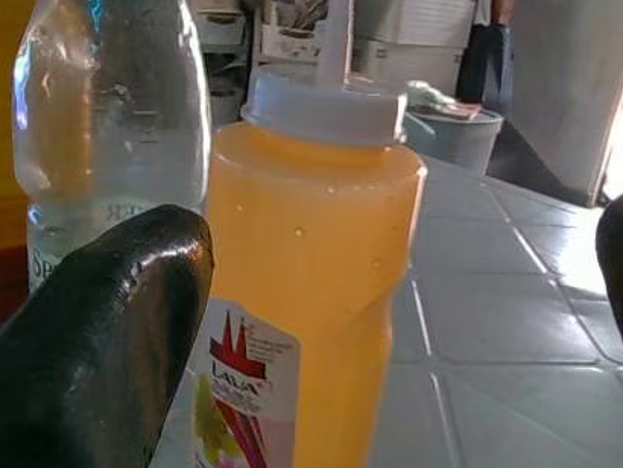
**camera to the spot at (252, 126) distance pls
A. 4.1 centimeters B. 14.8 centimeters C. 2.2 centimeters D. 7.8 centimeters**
B

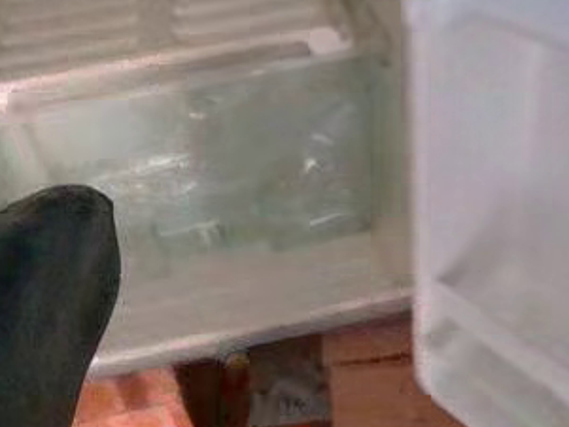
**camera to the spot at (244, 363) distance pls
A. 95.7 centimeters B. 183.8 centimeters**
A

